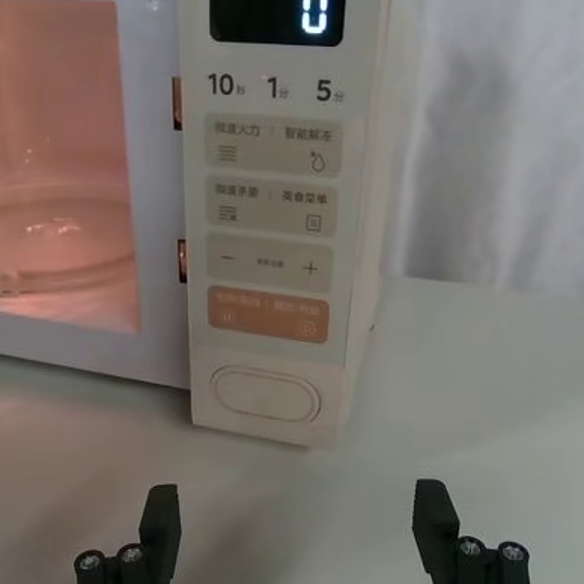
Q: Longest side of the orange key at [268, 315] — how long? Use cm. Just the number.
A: 5.8
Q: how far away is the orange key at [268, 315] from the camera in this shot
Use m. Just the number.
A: 0.281
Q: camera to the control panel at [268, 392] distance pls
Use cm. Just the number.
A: 30.1
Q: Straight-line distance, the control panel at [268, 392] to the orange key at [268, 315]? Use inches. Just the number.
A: 1.7
